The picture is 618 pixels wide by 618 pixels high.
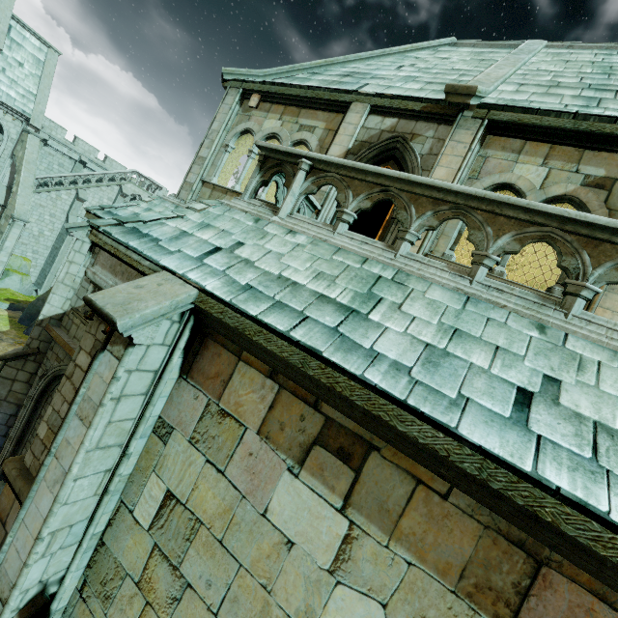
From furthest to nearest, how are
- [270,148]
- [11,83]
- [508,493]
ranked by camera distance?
[11,83] > [270,148] > [508,493]

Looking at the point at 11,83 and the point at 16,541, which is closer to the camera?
the point at 16,541

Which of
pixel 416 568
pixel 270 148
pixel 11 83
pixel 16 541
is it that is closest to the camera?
pixel 416 568

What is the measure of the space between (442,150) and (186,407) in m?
6.76

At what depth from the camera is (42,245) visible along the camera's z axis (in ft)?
92.1

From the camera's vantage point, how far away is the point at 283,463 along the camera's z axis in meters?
3.34

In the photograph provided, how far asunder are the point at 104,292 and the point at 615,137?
8.25m

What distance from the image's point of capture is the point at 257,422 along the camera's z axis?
11.7ft

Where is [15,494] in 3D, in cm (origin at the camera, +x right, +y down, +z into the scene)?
(-470, 298, 496)

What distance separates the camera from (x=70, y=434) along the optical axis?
146 inches

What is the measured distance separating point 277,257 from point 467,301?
8.04 ft

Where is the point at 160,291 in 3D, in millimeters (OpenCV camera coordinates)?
(-1771, -213, 3691)

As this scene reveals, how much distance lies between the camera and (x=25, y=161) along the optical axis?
22.5 m

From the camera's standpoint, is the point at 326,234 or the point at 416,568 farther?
the point at 326,234

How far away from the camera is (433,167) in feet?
21.1

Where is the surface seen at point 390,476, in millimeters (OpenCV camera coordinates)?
(765, 1570, 2896)

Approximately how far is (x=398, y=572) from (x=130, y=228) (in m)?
5.58

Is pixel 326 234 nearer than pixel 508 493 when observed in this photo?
No

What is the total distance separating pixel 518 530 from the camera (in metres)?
2.46

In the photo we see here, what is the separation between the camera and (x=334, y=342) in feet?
10.3

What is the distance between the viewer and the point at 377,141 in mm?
7156

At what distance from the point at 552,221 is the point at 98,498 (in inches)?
255

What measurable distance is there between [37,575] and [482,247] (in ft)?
21.8
